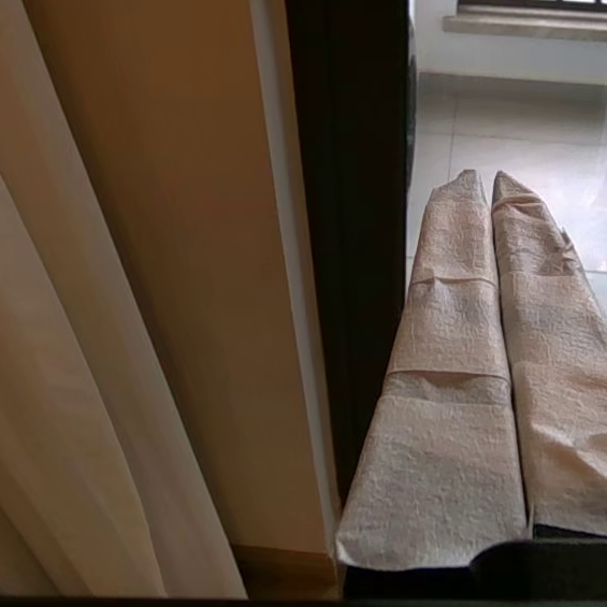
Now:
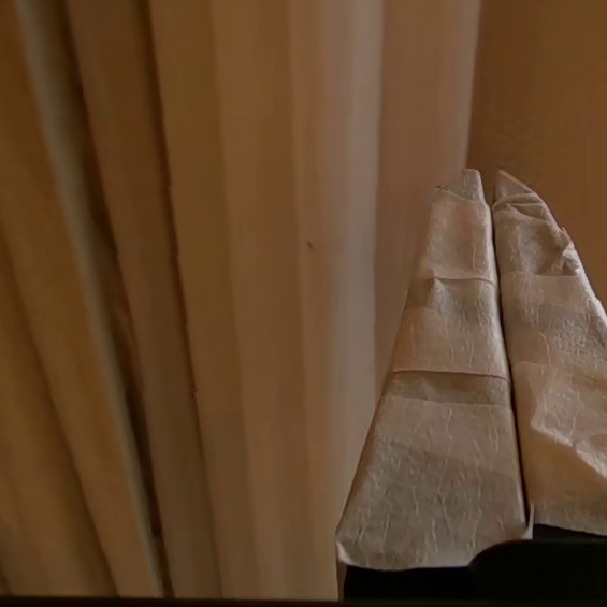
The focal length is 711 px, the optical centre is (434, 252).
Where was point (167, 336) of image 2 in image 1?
out of view
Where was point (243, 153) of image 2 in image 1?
out of view
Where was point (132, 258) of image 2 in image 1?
out of view
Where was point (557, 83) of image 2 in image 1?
out of view
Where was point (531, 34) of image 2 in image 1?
out of view
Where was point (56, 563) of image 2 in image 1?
out of view
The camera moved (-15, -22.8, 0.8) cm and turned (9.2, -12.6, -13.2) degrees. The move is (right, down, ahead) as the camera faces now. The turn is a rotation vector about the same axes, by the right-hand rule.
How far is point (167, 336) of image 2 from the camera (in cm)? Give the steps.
In image 1: out of view, so can't triangulate
Depth by eye ≈ 56.5 cm
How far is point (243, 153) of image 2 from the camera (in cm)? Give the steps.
In image 1: out of view, so can't triangulate
Depth by eye ≈ 42.8 cm
